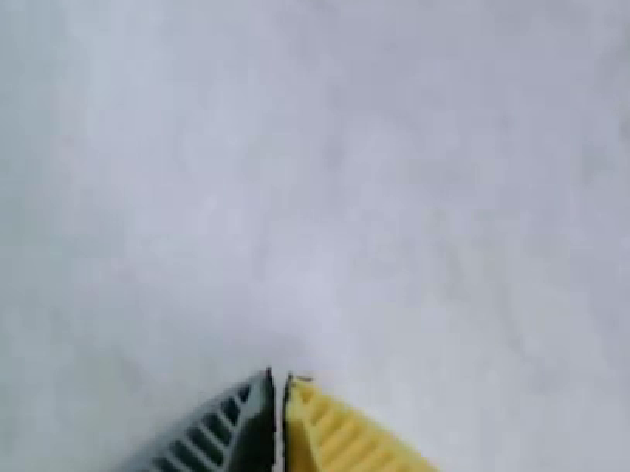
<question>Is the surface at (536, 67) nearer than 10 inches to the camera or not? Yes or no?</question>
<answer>yes</answer>
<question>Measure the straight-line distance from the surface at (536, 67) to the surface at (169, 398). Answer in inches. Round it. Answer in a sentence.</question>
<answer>The 3D distance between the surface at (536, 67) and the surface at (169, 398) comes to 4 inches.</answer>
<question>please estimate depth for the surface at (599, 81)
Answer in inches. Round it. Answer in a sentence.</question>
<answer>Looking through the camera, the surface at (599, 81) is about 5 inches away.</answer>
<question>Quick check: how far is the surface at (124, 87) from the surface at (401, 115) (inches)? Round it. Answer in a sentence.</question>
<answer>The real-world distance between the surface at (124, 87) and the surface at (401, 115) is approximately 2 inches.</answer>
